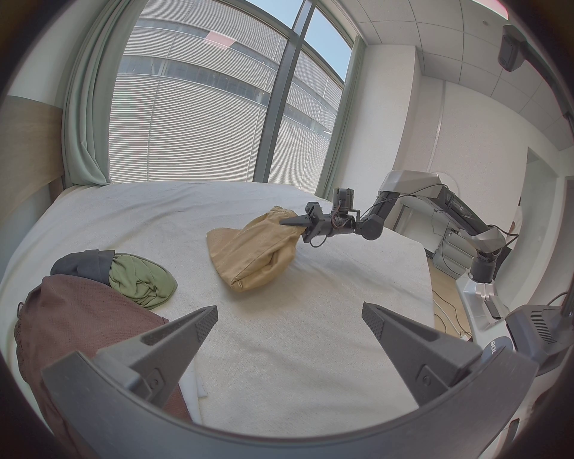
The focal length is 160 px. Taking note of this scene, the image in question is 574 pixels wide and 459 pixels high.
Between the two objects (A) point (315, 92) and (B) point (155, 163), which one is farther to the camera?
(A) point (315, 92)

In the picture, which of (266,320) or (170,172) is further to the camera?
(170,172)

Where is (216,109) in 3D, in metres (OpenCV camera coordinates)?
(-0.558, -0.956, 0.973)

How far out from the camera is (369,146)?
1700 millimetres

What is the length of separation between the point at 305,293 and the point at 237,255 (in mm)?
170

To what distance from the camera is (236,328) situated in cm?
21.7

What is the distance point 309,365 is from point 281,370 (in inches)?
1.72

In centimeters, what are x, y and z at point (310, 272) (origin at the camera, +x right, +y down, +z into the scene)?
(6.3, 11.1, 39.9)

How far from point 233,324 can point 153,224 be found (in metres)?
0.396

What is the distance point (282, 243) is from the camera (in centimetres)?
31.4

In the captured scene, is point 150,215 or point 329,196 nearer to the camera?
point 150,215

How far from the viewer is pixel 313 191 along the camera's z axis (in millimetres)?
2148

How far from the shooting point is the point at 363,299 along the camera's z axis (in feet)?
1.118

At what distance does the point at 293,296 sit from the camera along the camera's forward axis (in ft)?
1.023

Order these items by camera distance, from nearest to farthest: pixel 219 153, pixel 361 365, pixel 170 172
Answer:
pixel 361 365
pixel 170 172
pixel 219 153

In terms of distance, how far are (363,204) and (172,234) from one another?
6.850 feet

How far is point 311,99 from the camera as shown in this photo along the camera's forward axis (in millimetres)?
1441

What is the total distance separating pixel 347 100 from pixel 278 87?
40.31 inches

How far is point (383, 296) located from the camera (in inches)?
14.29

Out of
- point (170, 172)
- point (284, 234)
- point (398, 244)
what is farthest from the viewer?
point (170, 172)

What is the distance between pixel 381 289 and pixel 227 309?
0.402 metres

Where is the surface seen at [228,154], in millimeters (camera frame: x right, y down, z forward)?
(-517, -667, 1243)

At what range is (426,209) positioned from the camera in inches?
68.01
